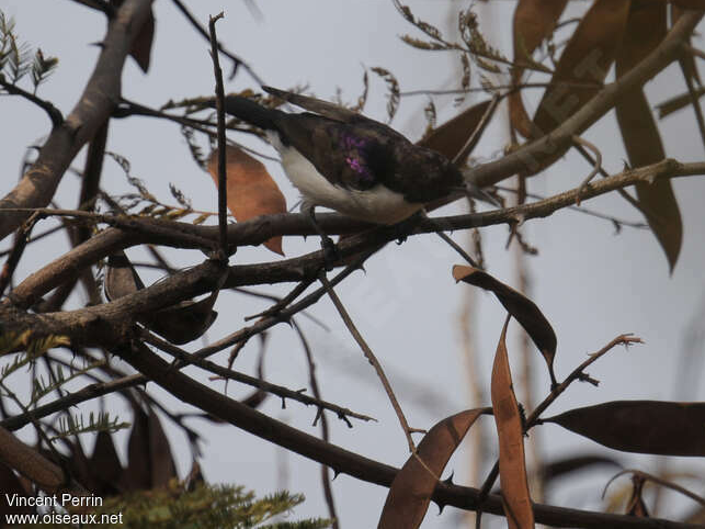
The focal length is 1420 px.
So how far away from us is the bird in this picture? In m, please.

0.635

